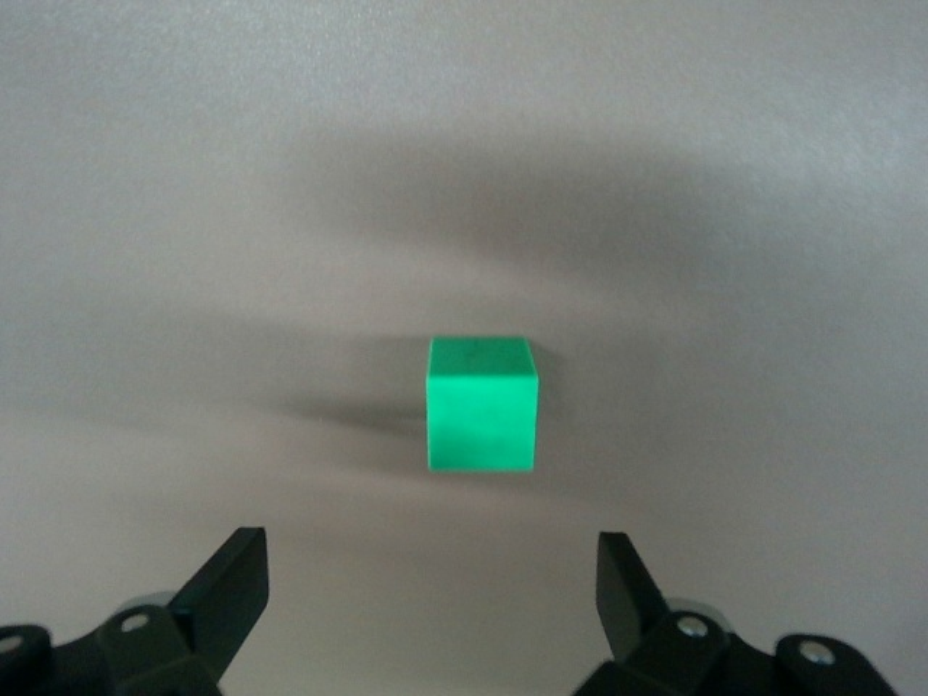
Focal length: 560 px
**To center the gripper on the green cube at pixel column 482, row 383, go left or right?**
right

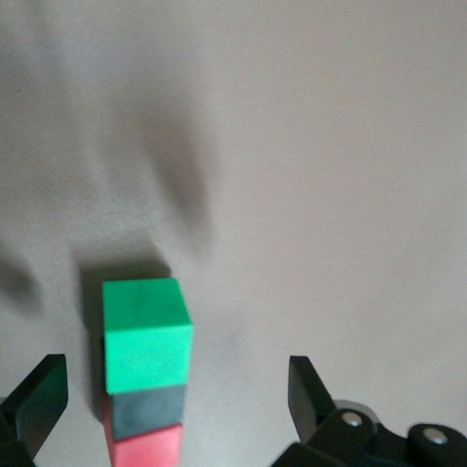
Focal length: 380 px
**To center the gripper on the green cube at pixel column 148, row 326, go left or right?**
left

